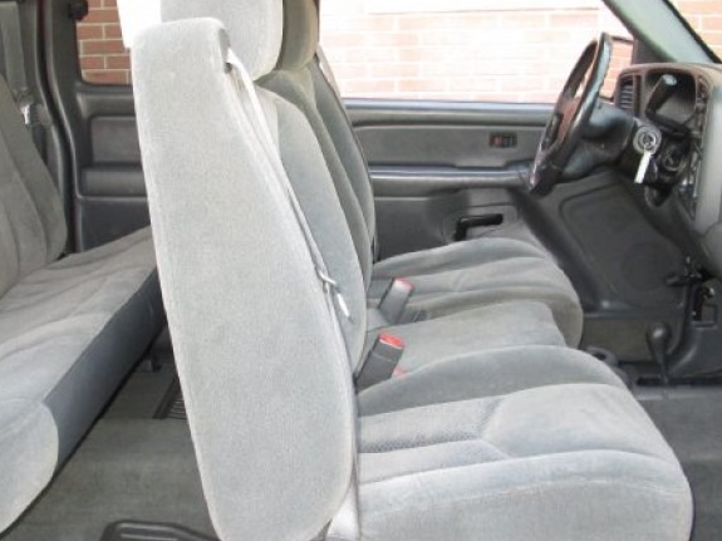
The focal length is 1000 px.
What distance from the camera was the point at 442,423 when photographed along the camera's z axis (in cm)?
148

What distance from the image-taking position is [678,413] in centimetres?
242

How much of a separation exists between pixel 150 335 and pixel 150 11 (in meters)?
1.18

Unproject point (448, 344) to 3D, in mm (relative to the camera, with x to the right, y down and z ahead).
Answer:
(173, 147, 1996)

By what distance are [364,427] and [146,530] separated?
0.74 metres

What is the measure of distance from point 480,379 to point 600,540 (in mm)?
439

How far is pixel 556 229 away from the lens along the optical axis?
295cm

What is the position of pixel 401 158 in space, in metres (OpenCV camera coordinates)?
(0.13, -0.35, 3.17)

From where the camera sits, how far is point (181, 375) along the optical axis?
4.04 ft

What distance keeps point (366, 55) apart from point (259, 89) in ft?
6.07

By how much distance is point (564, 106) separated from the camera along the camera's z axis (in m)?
2.52

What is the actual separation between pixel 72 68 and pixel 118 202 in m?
0.46

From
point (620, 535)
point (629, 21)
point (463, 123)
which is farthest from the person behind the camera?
point (463, 123)

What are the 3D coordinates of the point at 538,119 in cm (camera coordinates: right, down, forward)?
(55, -47, 313)

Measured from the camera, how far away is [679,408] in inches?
96.0

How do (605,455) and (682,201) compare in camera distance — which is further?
(682,201)

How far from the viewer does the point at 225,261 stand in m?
1.17

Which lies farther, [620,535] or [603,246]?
[603,246]

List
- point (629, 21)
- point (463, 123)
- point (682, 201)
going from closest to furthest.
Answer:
point (682, 201)
point (629, 21)
point (463, 123)

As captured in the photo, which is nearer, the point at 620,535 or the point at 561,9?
the point at 620,535

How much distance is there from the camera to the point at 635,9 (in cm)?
263

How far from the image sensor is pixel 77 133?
3.16 meters

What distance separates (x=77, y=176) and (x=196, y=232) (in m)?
2.13
